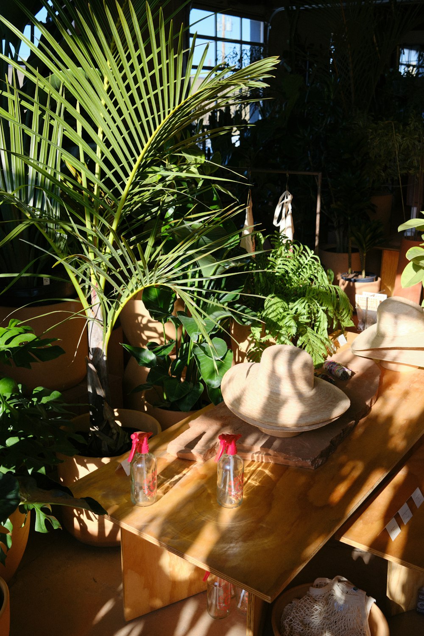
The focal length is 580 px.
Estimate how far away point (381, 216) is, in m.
4.961
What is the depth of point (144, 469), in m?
1.705
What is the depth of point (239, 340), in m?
2.881
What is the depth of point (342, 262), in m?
4.242
